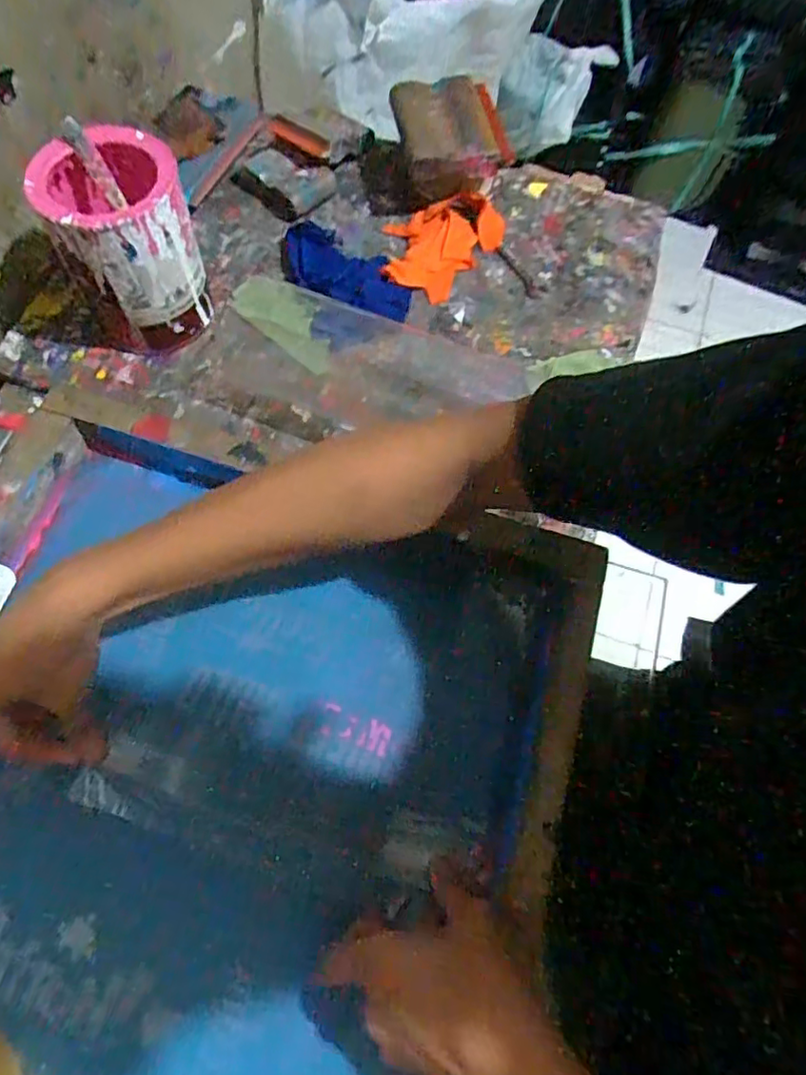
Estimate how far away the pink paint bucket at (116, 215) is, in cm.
51.0
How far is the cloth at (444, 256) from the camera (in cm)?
60.6
